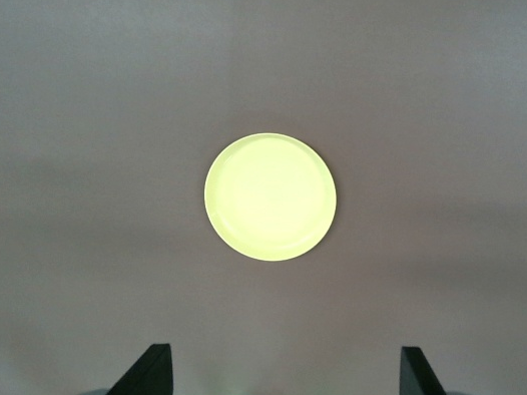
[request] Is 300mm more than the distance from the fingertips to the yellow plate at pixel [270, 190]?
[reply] No
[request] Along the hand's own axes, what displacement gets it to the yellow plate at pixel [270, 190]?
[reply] Left: 51mm, up: 48mm, forward: 401mm
